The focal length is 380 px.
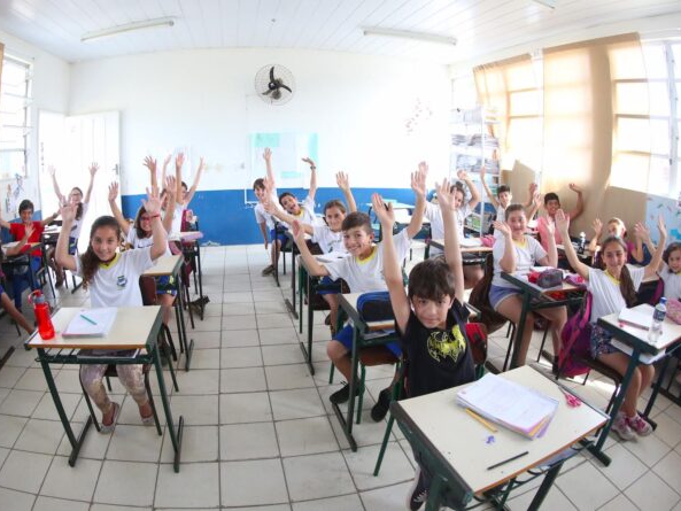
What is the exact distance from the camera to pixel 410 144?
7.11 m

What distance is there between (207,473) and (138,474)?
0.39 metres

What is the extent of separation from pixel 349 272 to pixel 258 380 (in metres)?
1.10

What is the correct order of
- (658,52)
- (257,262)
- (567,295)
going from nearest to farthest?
(567,295) → (658,52) → (257,262)

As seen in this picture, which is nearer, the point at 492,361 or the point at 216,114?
the point at 492,361

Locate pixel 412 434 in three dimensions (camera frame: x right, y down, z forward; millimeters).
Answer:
(259, 655, 1408)

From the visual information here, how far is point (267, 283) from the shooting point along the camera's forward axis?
16.2 ft

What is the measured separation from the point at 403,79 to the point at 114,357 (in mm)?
6473

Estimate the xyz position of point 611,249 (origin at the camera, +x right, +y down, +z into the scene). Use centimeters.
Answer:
(187, -4, 276)

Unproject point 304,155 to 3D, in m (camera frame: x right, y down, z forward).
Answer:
(-0.64, -1.75, 6.63)

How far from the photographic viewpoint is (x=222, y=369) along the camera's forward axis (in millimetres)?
3034

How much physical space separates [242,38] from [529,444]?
5844 millimetres

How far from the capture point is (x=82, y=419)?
2.45 meters

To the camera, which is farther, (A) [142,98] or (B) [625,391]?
(A) [142,98]

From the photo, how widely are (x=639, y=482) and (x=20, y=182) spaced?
6.64 metres

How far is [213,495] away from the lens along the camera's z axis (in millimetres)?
1966

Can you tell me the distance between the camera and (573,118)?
483 centimetres

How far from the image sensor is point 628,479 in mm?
2244

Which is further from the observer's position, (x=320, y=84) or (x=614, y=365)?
(x=320, y=84)

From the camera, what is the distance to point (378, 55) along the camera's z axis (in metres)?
6.45

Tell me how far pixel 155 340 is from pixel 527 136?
223 inches

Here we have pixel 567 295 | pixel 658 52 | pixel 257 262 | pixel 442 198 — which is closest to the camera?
pixel 442 198

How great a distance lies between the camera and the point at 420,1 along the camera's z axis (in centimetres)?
374
